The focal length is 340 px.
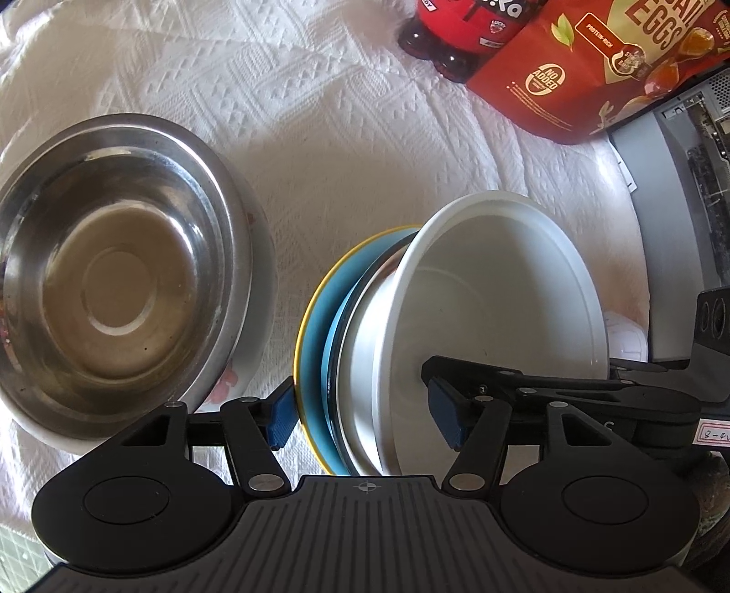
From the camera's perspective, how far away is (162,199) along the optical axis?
0.543 feet

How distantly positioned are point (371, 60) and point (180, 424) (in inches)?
12.38

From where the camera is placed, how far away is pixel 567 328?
0.158 metres

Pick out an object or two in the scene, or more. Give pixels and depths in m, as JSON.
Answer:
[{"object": "white bowl", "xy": [502, 292], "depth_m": 0.175}, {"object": "steel bowl", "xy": [119, 278], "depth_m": 0.168}, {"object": "blue plate", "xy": [315, 337], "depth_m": 0.127}, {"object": "red quail-egg bag", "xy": [593, 68], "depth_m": 0.201}, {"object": "cola bottle", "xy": [456, 32], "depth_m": 0.224}]

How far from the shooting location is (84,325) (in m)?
0.157

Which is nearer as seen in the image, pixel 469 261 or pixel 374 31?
pixel 469 261

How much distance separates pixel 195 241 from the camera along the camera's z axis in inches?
7.10

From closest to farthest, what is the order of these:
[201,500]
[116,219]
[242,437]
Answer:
1. [201,500]
2. [242,437]
3. [116,219]

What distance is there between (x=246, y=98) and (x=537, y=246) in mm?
225

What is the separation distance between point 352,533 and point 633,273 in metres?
0.418

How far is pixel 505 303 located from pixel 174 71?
29.4cm

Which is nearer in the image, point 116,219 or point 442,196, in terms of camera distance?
point 116,219

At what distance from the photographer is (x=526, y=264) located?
0.514 ft

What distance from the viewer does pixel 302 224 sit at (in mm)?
220

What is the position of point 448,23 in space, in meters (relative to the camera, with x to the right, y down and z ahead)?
(0.071, -0.245, 0.217)

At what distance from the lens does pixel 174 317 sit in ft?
0.586

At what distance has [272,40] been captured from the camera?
0.710ft

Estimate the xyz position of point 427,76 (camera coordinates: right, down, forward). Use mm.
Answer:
(59, -223, 277)
